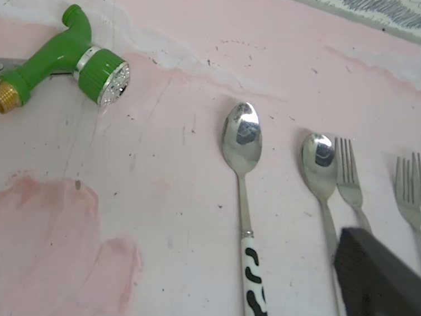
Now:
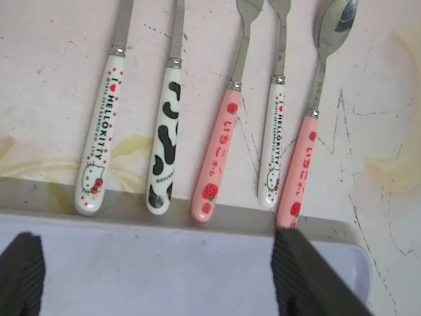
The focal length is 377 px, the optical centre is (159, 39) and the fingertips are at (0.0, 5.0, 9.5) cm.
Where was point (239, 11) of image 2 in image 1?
[406, 219]
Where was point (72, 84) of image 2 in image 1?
[315, 294]
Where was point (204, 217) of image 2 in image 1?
out of view
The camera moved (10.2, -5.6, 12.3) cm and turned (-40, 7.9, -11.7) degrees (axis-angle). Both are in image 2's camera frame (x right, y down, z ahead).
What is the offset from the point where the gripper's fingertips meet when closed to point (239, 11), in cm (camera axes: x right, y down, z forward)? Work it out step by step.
In image 1: (406, 219)
Lens distortion: small, but non-square pixels can throw off triangulation
Estimated depth ≈ 26.0 cm
Right of the camera = (x - centre x) * depth / focal length = (239 - 159) * 26.0 / 377 = 5.5 cm
Down from the camera = (y - centre y) * depth / focal length = (11 - 39) * 26.0 / 377 = -1.9 cm
Offset = (right, down, depth) - fingertips = (5.5, -1.9, 26.0) - (0.0, 5.0, 9.5) = (5.5, -6.9, 16.5) cm
If I closed now, would that point be between the fingertips? no
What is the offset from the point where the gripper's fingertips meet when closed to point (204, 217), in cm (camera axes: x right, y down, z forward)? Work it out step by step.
In image 1: out of view, so can't triangulate
Estimated depth ≈ 24.0 cm
Right of the camera ≈ 2.9 cm
Down from the camera ≈ 10.6 cm
Offset = (right, down, depth) - fingertips = (2.9, 10.6, 24.0) - (0.0, 5.0, 9.5) = (2.9, 5.6, 14.5) cm
If I closed now, would that point be between the fingertips? no
